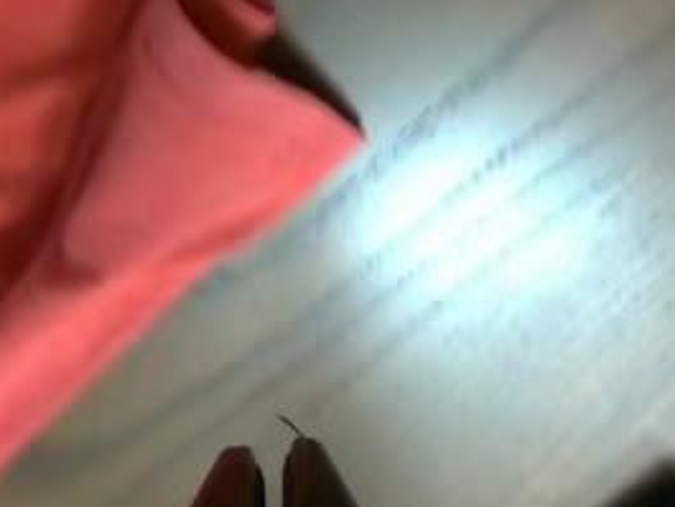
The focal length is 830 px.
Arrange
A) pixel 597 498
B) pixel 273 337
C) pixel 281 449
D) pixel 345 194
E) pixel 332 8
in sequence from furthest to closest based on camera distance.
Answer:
pixel 597 498
pixel 281 449
pixel 273 337
pixel 345 194
pixel 332 8

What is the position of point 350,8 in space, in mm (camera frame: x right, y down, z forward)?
(3, -61, 204)

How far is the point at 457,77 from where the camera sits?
0.713ft

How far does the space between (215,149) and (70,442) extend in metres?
0.119

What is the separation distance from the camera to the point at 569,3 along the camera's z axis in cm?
21.0

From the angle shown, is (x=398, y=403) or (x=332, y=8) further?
(x=398, y=403)

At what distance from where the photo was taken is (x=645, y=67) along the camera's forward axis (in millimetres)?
222

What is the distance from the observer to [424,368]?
0.271m

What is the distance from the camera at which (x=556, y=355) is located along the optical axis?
27.3cm

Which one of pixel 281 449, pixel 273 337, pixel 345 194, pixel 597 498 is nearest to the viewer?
pixel 345 194

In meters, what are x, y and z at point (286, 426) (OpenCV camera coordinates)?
(-0.018, 0.057, 0.278)

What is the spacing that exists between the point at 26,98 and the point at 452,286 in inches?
5.27

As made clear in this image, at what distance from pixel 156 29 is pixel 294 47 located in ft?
0.115

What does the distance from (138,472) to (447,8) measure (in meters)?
0.183

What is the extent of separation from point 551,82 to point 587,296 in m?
0.073

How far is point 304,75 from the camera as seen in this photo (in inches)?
8.37

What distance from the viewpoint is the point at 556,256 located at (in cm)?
25.2

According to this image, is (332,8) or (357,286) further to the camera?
(357,286)

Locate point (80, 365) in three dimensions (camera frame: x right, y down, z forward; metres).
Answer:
(-0.080, 0.035, 0.253)

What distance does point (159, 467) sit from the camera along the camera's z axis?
283 mm

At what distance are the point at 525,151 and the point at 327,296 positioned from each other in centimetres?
7.1

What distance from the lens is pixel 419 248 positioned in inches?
9.66

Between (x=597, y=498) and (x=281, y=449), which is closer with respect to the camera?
(x=281, y=449)
